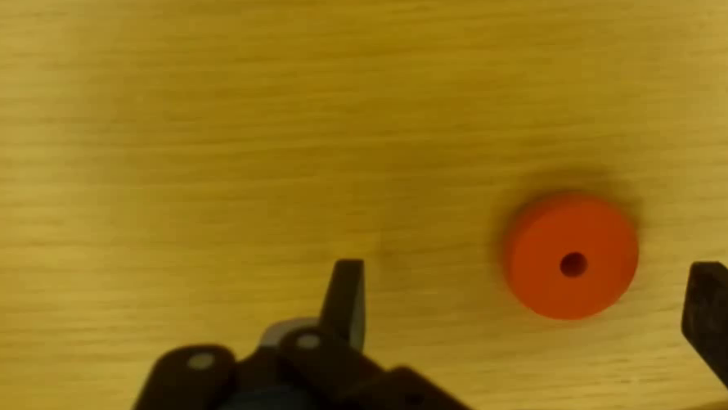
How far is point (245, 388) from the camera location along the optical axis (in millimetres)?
111

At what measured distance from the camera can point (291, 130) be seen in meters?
0.161

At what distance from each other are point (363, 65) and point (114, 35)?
0.062 metres

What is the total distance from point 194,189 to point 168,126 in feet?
0.059

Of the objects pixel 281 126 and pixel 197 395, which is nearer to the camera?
pixel 197 395

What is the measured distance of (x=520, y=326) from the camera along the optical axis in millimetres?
179

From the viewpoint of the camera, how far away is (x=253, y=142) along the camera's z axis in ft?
0.533

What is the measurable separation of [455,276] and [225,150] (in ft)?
0.241

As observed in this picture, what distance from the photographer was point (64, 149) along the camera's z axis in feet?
0.542

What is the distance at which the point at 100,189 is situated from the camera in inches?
6.64

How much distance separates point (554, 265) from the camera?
0.532 feet

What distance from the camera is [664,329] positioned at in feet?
0.584

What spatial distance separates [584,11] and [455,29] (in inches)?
1.30

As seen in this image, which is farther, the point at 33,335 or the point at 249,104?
the point at 33,335

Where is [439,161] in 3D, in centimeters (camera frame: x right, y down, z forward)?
(2.1, -1.2, 16.2)

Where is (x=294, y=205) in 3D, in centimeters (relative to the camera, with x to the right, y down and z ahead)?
(-1.9, 0.0, 16.8)

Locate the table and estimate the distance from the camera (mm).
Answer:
(216, 105), 159 mm
